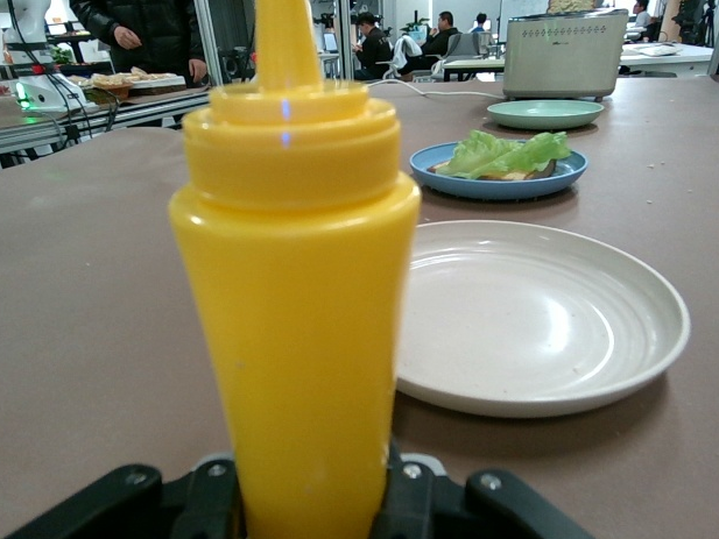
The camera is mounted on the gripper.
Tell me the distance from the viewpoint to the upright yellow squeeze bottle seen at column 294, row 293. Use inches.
2.9
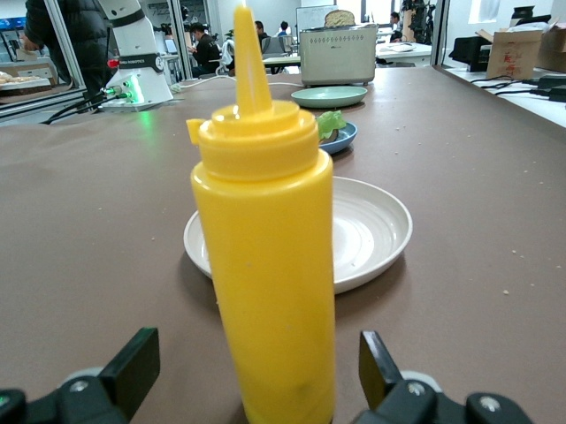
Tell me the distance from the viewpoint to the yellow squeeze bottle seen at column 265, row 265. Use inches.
4.3
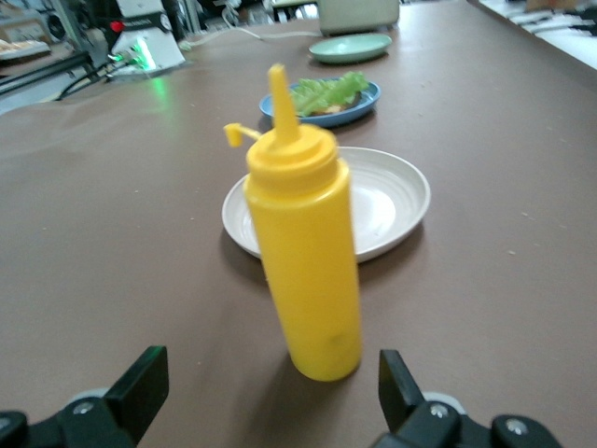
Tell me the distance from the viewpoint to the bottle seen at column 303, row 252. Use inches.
6.1
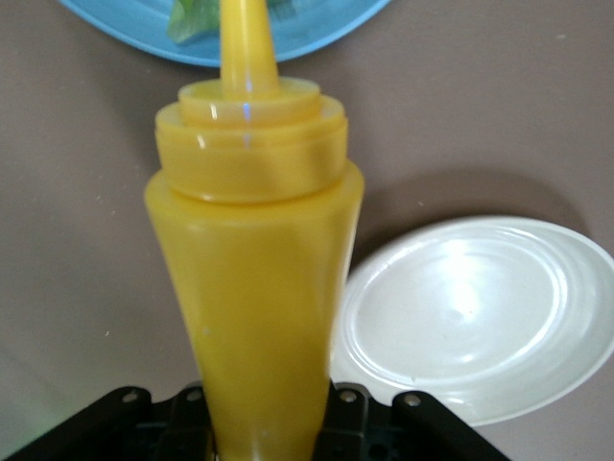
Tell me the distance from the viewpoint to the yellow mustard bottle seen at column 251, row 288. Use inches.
3.5
